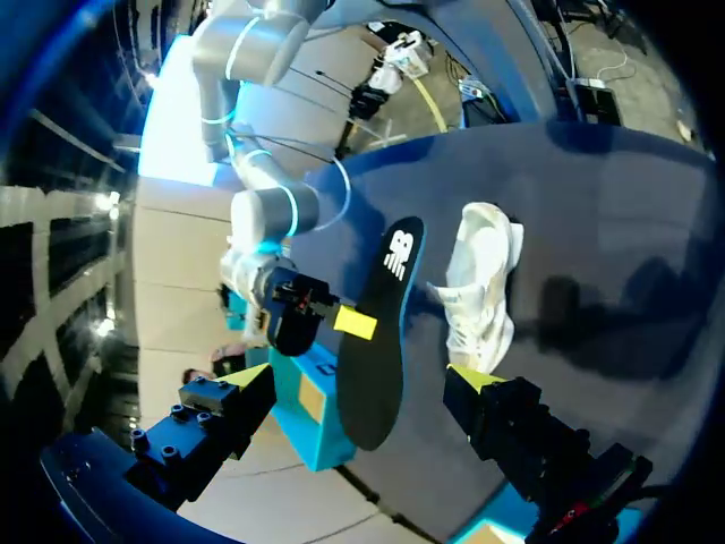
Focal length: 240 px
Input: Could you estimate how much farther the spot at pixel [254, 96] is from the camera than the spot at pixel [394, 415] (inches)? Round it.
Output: 52
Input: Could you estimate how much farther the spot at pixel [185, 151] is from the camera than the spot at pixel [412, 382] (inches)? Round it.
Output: 26
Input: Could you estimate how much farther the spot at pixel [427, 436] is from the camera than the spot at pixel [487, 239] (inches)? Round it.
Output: 3
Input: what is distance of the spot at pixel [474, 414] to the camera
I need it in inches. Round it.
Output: 3
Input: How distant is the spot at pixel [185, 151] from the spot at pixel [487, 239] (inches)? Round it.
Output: 71
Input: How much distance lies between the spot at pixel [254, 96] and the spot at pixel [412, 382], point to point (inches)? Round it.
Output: 93
